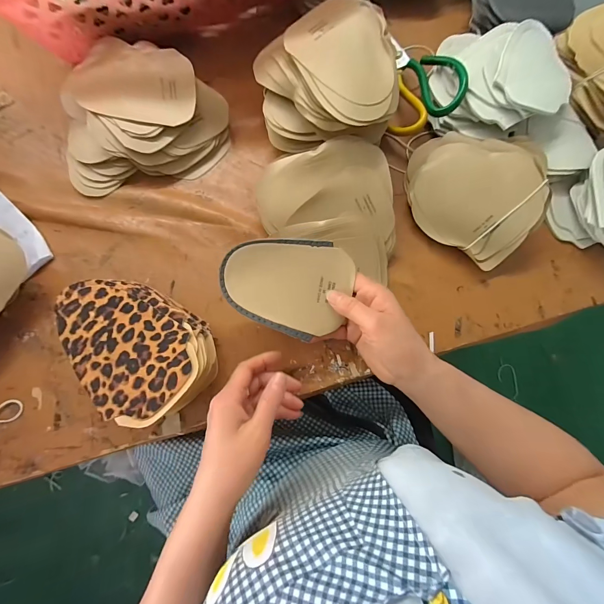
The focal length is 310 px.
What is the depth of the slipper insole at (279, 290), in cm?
32.4
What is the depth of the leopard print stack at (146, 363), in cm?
32.9
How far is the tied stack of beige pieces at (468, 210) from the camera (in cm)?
38.3
